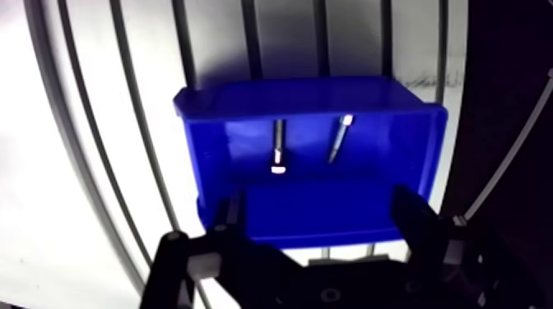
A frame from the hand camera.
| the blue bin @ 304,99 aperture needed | 4.7 inches |
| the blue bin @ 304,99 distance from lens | 7.5 inches |
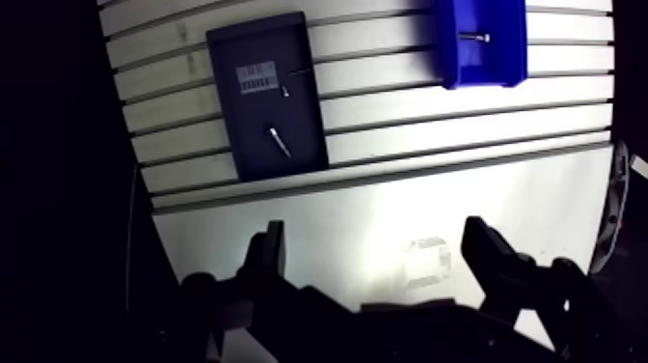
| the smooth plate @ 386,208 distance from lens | 21.2 inches |
